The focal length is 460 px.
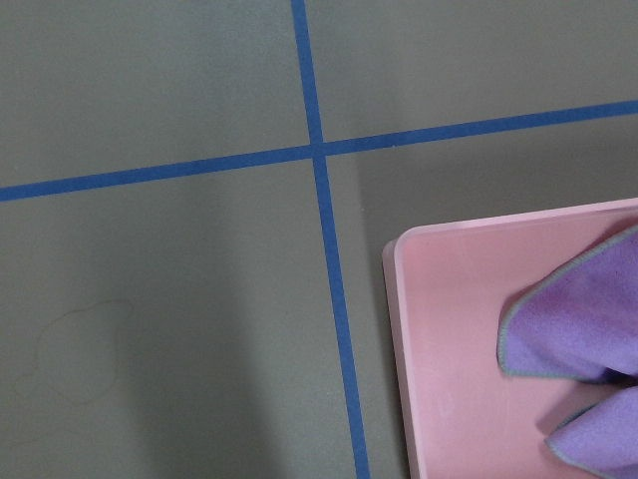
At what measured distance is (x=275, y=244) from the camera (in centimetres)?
34.5

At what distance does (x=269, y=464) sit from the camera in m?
0.346

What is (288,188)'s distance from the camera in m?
0.345

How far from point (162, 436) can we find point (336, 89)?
0.290 m

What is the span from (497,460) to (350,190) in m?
0.233

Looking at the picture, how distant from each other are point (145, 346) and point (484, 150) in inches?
11.58

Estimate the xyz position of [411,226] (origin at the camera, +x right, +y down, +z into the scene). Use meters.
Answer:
(0.069, -0.009, 0.347)

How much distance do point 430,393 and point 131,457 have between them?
0.229m

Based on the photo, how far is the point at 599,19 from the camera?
0.349 m

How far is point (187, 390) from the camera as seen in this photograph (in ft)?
1.129

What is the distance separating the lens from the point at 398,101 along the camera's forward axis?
1.136 feet

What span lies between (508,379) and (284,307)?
17.8 cm

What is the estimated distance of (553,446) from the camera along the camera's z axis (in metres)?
0.340

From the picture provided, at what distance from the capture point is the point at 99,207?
341mm

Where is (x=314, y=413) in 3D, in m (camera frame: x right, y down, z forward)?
(-0.004, 0.132, 0.347)

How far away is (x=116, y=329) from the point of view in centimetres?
34.2

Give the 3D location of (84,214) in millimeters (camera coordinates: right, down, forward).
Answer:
(-175, -18, 341)

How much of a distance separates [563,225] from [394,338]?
6.13 inches
